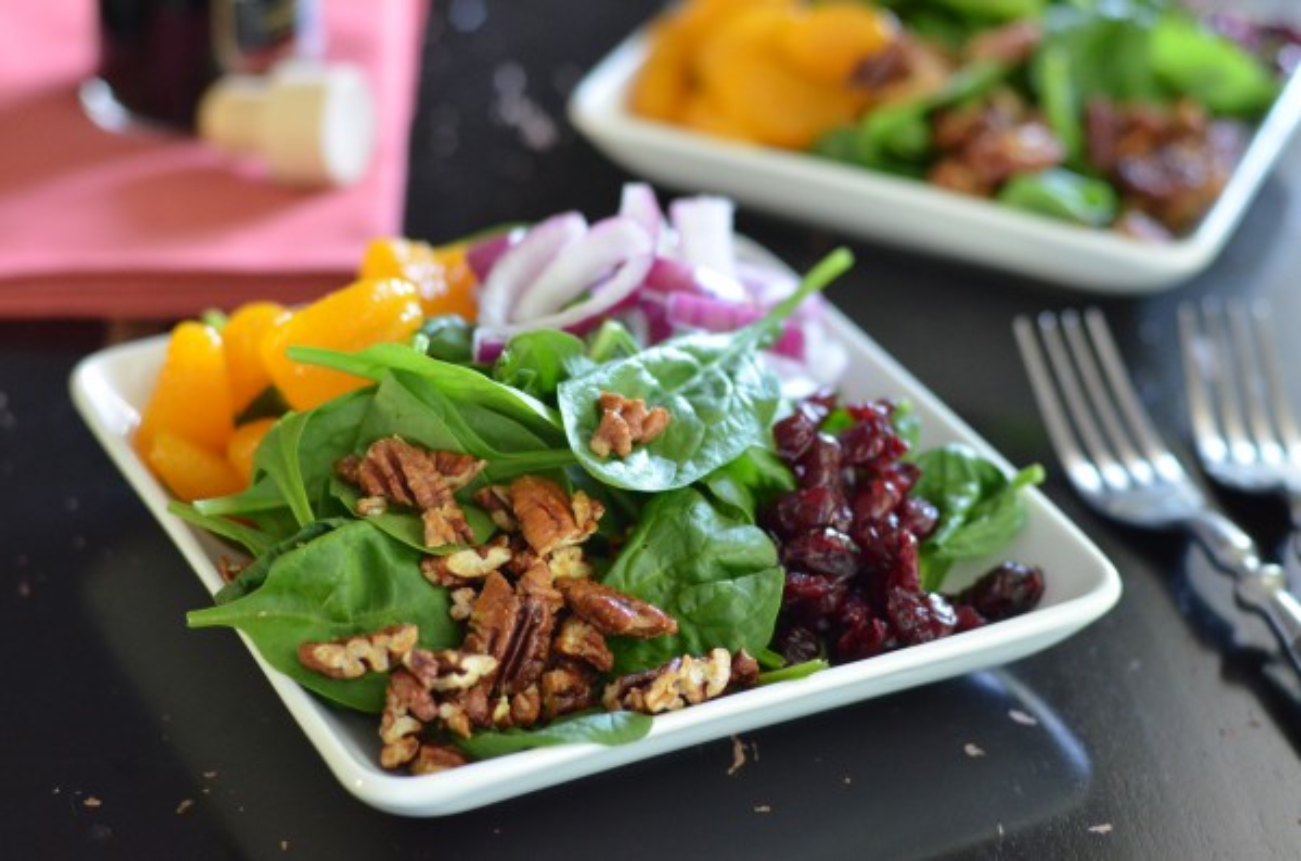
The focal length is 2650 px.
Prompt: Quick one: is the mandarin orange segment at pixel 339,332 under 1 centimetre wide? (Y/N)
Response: N.

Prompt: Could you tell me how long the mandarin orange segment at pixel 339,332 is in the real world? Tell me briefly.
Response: Somewhere around 3.7 centimetres.

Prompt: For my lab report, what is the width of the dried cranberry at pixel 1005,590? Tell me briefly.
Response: 1.1 centimetres

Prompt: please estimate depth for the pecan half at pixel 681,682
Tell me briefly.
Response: 52.4 centimetres.

